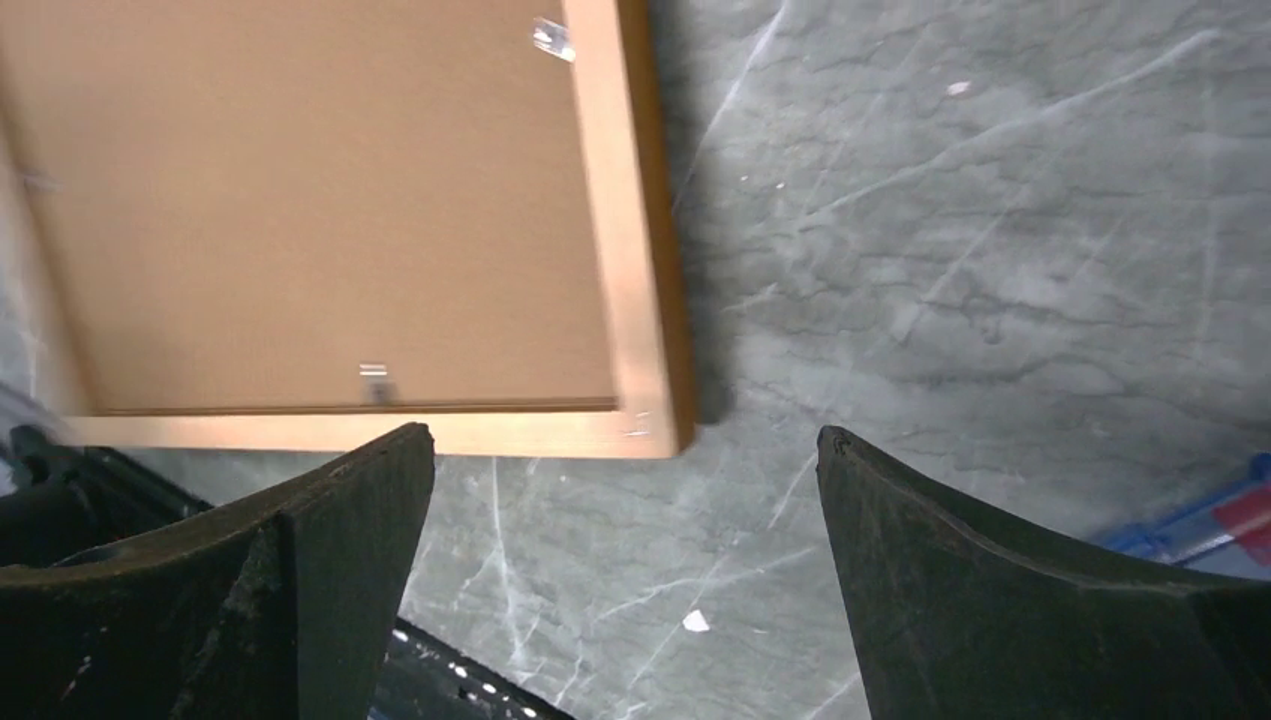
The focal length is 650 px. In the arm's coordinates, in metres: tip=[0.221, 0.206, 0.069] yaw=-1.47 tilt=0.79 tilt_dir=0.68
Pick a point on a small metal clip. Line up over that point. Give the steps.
Small metal clip: pixel (549, 33)
Going straight down, the gripper lands at: (722, 378)
Error right in the picture ≈ -0.045 m
Error up in the picture ≈ 0.099 m
Picture right, in the arm's axes = (cos(yaw), sin(yaw)) = (cos(-1.47), sin(-1.47)) = (0.101, -0.995)
Picture up, in the arm's axes = (-sin(yaw), cos(yaw)) = (0.995, 0.101)
Move = error right · picture right + error up · picture up = -0.045 · (0.101, -0.995) + 0.099 · (0.995, 0.101) = (0.094, 0.055) m
Goal = tip + move = (0.221, 0.206) + (0.094, 0.055) = (0.315, 0.261) m
Length of the move = √(0.094² + 0.055²) = 0.109 m
Already lined up (within 0.02 m)? 0.109 ≥ 0.02, so no
